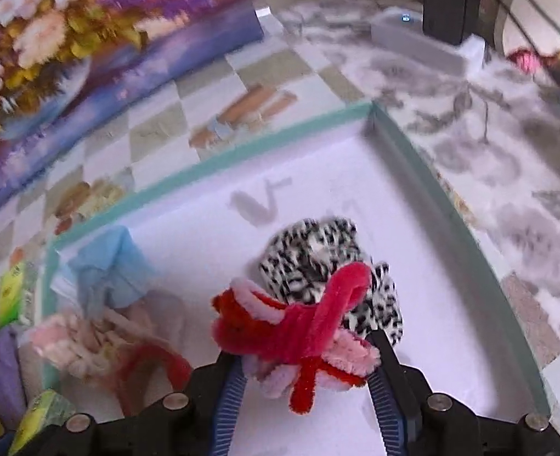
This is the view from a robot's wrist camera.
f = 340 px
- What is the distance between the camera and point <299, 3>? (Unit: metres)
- roughly 0.416 metres
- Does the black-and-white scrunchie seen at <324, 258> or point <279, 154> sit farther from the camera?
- point <279, 154>
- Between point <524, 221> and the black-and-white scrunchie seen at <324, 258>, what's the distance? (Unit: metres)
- roughly 0.146 metres
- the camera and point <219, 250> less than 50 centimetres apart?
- yep
